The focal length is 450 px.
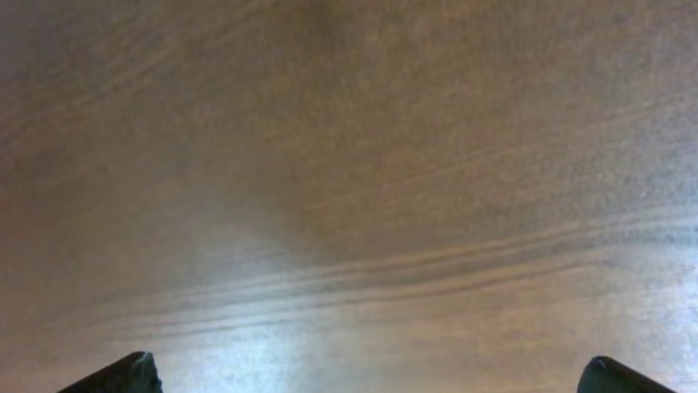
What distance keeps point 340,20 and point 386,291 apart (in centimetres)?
15.2

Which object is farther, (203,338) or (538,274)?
(203,338)

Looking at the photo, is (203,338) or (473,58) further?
(203,338)

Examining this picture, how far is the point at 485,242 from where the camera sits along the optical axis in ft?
0.766

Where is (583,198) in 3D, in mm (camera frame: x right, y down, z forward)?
(112, 1, 208)

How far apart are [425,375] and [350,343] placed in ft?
0.169

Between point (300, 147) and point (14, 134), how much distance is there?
0.794 feet

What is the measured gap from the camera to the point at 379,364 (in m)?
0.286

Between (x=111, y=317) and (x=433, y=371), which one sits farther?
(x=111, y=317)

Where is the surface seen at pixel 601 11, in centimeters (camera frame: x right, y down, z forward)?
(10.5, -7.7, 18.3)

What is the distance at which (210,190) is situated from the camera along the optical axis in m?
0.293

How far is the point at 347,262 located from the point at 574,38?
0.166 meters

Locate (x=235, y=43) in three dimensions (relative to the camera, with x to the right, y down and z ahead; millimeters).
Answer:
(-62, -84, 253)

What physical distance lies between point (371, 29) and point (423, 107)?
4.6 centimetres

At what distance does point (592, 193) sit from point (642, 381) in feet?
0.491

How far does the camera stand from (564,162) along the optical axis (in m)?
0.207

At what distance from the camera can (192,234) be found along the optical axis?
0.311 metres

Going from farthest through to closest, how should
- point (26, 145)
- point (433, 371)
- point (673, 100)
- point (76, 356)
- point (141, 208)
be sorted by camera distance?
point (76, 356) > point (26, 145) > point (141, 208) > point (433, 371) > point (673, 100)

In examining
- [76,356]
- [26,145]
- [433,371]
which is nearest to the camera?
[433,371]

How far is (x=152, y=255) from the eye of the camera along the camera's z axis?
33.3cm

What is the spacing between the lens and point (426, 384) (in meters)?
0.277

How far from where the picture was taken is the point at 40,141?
33.9 cm

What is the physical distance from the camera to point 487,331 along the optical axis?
25.0 centimetres
